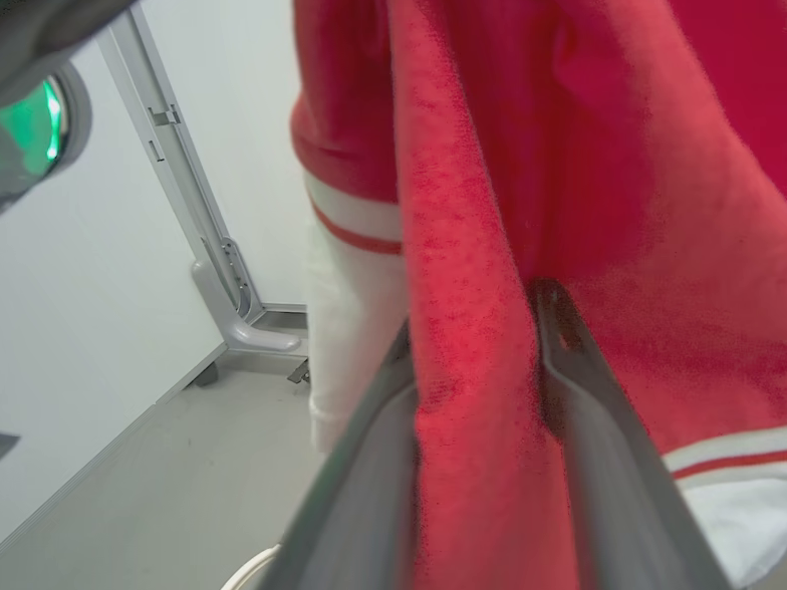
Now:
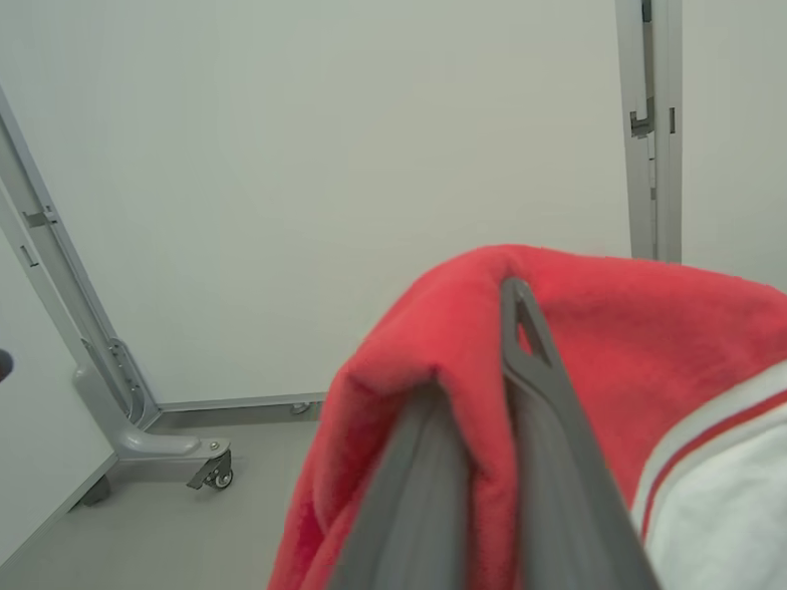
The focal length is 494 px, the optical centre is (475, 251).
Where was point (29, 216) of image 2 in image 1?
[155, 114]
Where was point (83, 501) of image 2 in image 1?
[196, 382]
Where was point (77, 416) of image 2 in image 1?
[194, 305]
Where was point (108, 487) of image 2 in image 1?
[216, 373]
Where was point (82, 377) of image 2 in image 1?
[200, 270]
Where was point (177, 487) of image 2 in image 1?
[277, 379]
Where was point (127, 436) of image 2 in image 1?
[236, 329]
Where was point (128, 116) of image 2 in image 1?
[248, 20]
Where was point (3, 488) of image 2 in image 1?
[131, 360]
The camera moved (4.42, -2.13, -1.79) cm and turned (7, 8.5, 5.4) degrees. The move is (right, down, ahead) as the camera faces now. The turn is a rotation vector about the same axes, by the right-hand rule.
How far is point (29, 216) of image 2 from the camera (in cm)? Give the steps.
Match in image 1: (155, 114)
Lens distortion: too large to triangulate
Estimated depth ≈ 80.2 cm
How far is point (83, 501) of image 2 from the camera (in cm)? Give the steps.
Match in image 1: (196, 382)
Lens distortion: too large to triangulate
Estimated depth ≈ 86.0 cm
